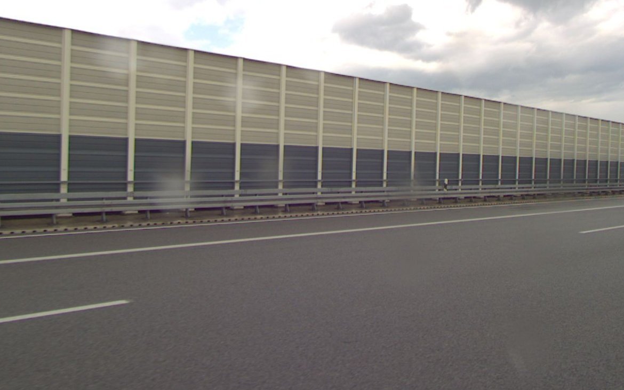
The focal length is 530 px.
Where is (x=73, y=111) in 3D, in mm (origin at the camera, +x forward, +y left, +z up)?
(15517, 7089, 2403)

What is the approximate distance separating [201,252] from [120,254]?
1.45m

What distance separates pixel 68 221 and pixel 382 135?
1411cm

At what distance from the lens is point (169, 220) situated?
51.4ft

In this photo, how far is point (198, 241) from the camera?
448 inches

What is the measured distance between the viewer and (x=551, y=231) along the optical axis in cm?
1385

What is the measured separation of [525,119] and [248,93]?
66.3 feet

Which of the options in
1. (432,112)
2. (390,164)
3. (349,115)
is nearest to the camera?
(349,115)

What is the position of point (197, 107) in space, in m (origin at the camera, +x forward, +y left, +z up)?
(18.08, 3.97, 2.90)

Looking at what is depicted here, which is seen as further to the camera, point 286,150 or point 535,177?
point 535,177

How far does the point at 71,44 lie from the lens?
603 inches

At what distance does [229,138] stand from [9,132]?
23.4ft

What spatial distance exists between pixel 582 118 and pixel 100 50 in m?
33.5

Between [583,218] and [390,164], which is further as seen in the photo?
[390,164]

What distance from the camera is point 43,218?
595 inches

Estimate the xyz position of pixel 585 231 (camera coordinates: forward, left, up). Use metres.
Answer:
(13.80, -7.00, -0.89)

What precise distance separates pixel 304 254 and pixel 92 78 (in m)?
9.98

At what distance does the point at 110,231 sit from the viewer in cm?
1313

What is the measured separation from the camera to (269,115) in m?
20.1

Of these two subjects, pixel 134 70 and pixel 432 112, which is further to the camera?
pixel 432 112

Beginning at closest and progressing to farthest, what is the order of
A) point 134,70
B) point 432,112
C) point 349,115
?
point 134,70 < point 349,115 < point 432,112

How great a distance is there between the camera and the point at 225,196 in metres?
19.1

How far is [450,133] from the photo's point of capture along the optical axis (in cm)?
2760
